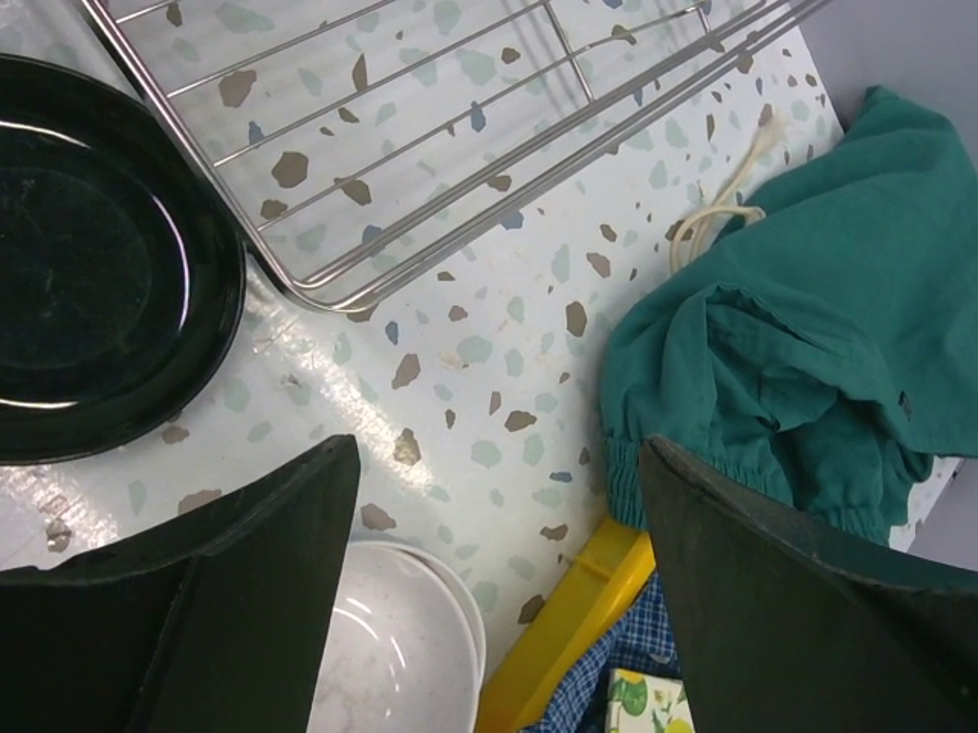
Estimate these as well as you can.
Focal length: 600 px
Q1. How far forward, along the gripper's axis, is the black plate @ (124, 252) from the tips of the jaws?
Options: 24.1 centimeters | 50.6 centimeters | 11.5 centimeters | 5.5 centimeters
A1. 11.5 centimeters

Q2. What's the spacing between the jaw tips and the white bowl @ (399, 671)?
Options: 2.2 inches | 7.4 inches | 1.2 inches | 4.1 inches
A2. 7.4 inches

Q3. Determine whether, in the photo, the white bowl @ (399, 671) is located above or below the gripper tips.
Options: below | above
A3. below

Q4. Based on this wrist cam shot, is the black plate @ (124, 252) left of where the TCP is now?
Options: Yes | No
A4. Yes

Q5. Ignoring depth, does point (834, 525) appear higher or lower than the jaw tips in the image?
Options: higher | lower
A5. lower

